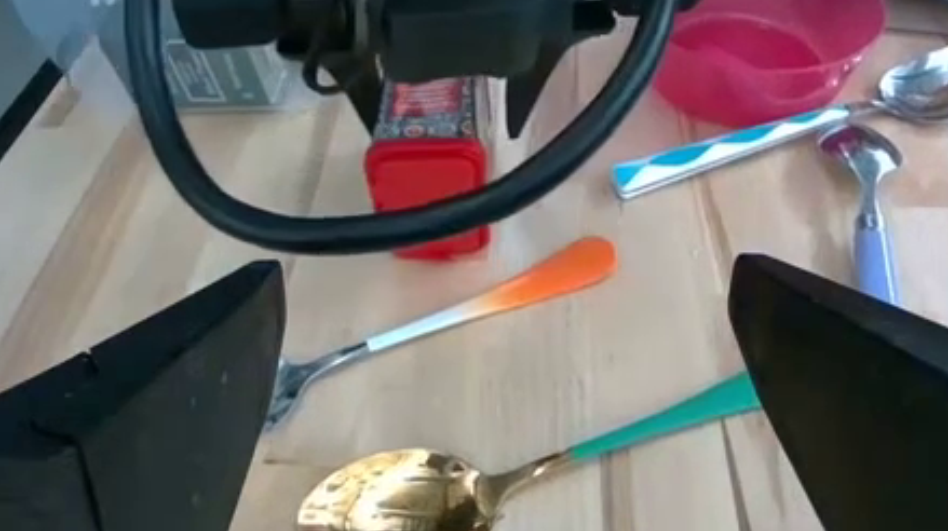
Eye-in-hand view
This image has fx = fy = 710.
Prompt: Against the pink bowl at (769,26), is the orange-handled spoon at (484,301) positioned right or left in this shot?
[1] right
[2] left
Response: [2] left

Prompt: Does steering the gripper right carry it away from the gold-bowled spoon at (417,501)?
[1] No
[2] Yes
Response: [2] Yes

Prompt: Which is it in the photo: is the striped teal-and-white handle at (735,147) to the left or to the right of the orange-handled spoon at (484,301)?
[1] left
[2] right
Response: [2] right

